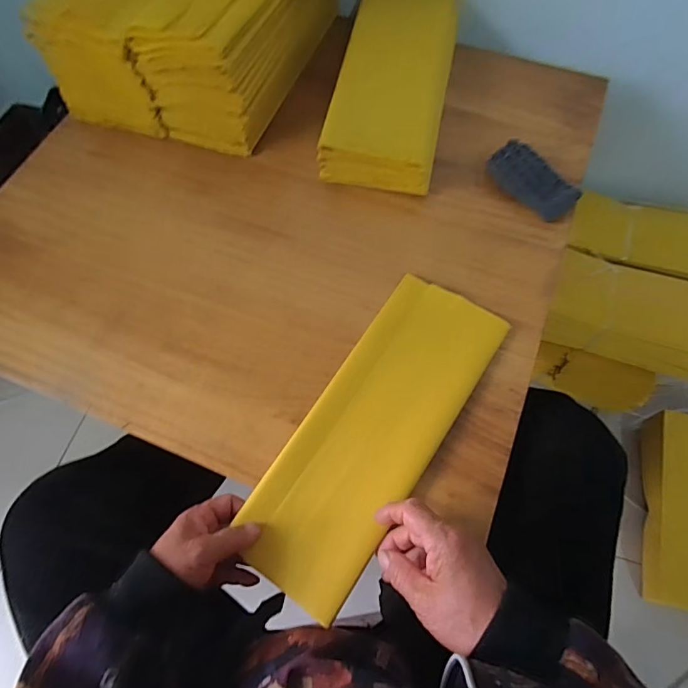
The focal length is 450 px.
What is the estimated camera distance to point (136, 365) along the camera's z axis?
0.460m

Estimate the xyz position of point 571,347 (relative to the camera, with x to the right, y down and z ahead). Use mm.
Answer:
(382, 6, 753)

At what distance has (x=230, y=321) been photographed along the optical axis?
482mm

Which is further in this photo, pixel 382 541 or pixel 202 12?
pixel 202 12

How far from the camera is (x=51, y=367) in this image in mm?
462

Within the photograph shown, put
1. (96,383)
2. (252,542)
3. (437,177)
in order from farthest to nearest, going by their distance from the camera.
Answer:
(437,177) > (96,383) > (252,542)

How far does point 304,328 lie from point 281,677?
0.298 m

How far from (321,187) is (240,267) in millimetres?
147

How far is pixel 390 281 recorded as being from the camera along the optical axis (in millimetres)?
500

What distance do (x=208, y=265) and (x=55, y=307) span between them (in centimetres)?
17.1

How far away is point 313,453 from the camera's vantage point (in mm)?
406

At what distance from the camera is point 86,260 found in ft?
1.704

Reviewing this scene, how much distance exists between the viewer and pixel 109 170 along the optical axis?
57.5 cm

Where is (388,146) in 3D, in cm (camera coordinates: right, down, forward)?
(5.0, -22.3, 50.6)

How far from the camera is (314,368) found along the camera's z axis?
457mm

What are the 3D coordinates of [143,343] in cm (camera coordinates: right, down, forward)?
(-21.2, -0.1, 47.3)

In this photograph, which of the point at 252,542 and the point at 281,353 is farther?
the point at 281,353

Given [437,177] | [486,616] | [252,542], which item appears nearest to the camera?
[486,616]

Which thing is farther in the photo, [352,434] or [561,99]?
[561,99]

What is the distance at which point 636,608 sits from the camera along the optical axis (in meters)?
0.770

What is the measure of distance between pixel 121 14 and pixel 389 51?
30.0cm

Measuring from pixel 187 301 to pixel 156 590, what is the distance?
11.25 inches

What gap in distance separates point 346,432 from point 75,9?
1.751ft
